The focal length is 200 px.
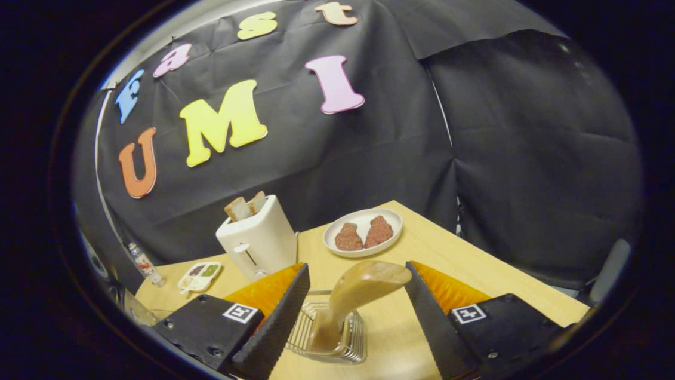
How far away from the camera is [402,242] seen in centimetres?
37.3

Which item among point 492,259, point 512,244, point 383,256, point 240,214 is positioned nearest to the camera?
point 492,259

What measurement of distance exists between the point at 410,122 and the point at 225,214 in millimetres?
824

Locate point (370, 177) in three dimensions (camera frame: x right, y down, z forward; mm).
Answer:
(121, -54, 706)

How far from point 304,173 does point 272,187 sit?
0.412ft

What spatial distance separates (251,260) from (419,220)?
1.285 ft

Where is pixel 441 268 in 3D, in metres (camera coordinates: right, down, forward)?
(0.168, 0.148, 0.261)

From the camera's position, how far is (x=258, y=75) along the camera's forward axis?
58.9 cm

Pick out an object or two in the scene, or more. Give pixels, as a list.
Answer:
- wooden spoon (354, 298)
- wire chopstick holder (330, 334)

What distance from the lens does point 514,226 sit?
525mm

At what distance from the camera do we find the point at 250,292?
0.091m

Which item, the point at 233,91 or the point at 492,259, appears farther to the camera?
the point at 233,91

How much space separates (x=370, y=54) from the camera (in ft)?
2.041

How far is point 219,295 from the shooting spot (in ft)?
1.049

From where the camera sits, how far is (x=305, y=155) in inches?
25.95

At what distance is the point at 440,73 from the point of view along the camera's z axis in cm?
60.7

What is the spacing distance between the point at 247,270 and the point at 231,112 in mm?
618

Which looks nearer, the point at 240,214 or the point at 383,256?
the point at 383,256
